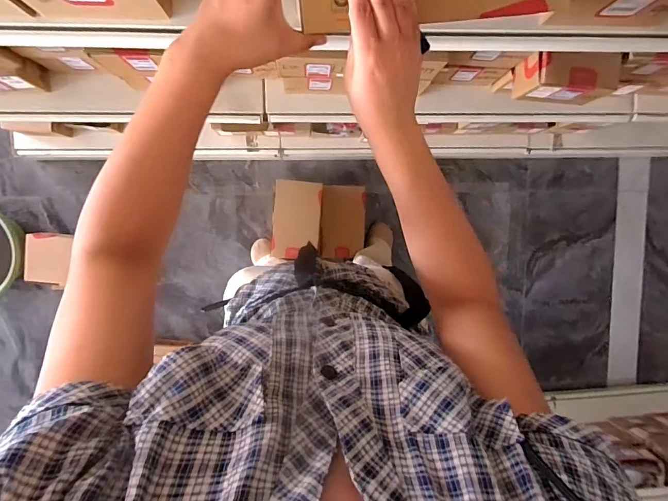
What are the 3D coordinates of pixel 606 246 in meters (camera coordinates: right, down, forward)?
(1.180, -0.017, 1.643)

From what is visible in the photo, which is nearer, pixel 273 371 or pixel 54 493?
pixel 54 493

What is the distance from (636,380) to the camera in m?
1.678

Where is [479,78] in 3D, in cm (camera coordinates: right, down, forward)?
(32.8, -38.9, 85.8)

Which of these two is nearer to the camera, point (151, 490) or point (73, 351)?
point (151, 490)

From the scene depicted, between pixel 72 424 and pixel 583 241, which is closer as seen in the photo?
pixel 72 424

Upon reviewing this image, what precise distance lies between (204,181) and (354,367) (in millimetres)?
1308

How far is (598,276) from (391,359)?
5.759 ft

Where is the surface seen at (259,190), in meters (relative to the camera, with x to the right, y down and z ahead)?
(-0.287, -0.230, 1.463)

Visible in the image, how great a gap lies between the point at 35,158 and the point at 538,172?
1.935 m

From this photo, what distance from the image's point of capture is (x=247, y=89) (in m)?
0.894

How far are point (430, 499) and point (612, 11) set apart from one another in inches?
22.89

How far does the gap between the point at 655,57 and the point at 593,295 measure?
1.169 m

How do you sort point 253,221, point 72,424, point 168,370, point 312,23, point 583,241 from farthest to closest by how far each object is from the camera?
point 583,241, point 253,221, point 312,23, point 168,370, point 72,424

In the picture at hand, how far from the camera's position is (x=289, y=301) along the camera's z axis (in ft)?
1.428

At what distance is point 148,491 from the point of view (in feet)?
0.646

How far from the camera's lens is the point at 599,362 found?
1.635 meters

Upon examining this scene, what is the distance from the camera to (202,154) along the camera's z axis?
1350mm

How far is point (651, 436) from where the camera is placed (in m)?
1.335

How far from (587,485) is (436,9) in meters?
0.397

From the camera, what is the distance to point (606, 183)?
1600 mm

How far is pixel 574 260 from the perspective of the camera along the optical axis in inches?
64.39

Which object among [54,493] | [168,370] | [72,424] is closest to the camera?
[54,493]
